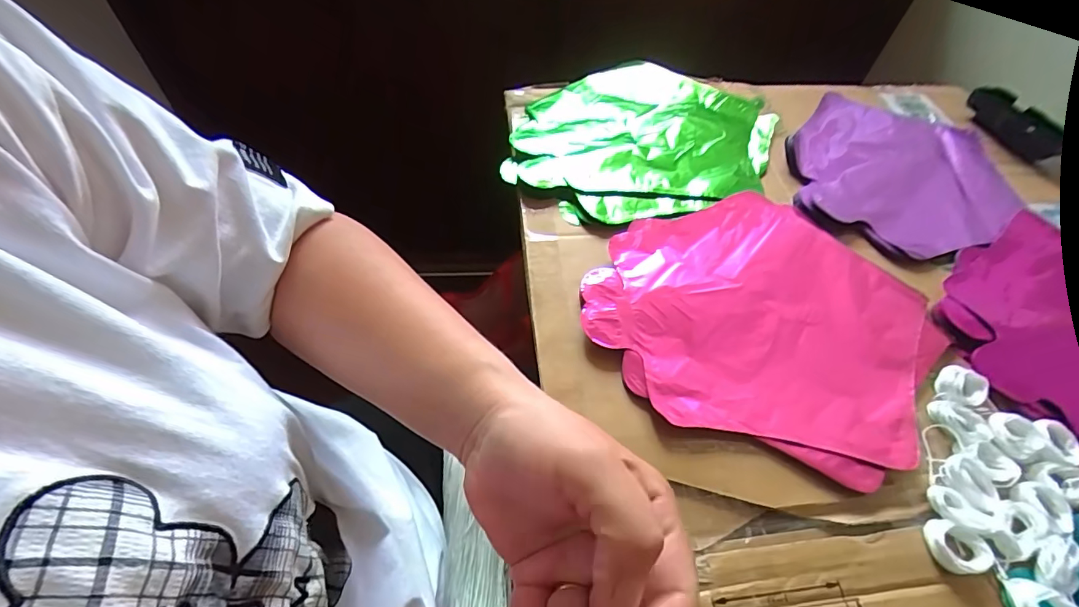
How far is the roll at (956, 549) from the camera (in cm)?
27.5
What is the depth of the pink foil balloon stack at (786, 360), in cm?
36.6
